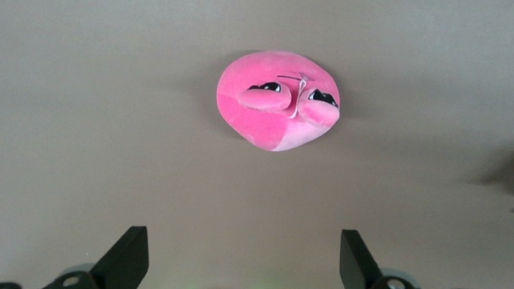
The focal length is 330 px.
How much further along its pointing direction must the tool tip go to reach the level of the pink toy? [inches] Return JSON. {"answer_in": 8.7}
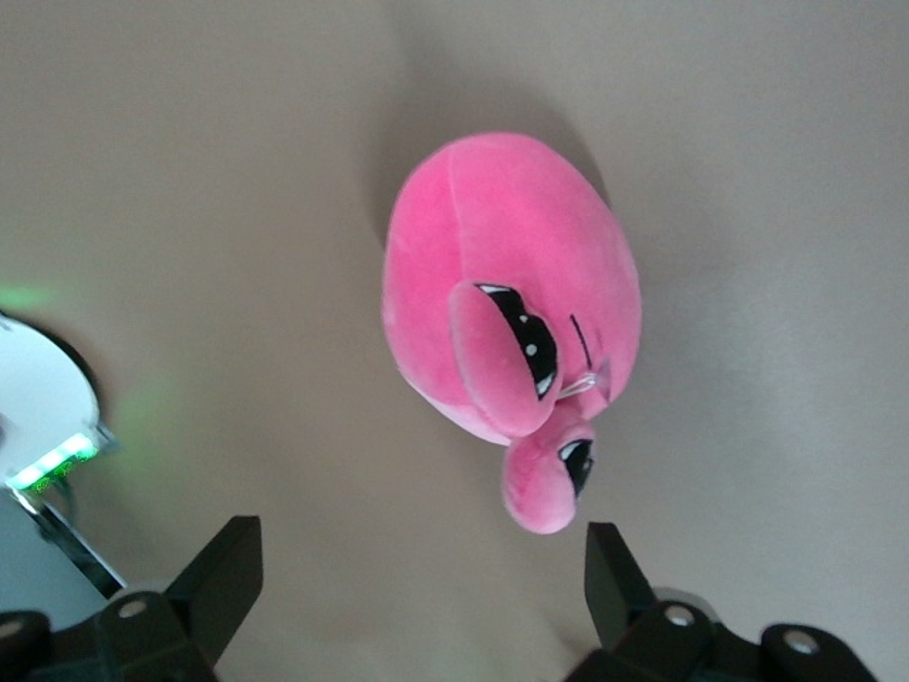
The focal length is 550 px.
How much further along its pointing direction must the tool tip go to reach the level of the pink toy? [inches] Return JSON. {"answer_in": 2.7}
